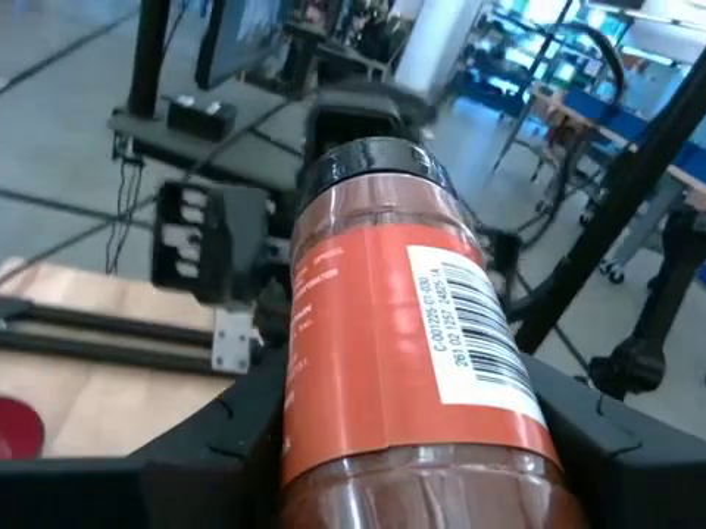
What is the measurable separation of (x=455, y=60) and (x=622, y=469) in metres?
5.463

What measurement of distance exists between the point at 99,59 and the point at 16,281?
4.046 metres

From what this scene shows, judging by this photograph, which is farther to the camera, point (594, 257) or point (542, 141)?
point (542, 141)

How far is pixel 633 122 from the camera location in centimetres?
387.6

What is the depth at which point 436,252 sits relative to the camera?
88mm

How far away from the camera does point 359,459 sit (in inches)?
2.49

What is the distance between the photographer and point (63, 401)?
534 millimetres

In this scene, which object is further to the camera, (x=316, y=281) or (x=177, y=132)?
(x=177, y=132)

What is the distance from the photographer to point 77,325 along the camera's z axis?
616mm

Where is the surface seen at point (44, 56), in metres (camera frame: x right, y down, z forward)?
(-2.374, -1.603, 3.609)

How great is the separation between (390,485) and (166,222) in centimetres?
20.1

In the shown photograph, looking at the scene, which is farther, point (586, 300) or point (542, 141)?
point (542, 141)

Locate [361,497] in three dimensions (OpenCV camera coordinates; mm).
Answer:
(1, 30, 60)

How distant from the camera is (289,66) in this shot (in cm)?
336.8

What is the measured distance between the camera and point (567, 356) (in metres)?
2.755

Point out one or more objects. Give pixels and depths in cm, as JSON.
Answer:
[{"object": "black cap", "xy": [371, 155], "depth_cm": 11.2}]

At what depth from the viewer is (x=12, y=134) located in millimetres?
2565

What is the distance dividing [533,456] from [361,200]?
0.188 ft
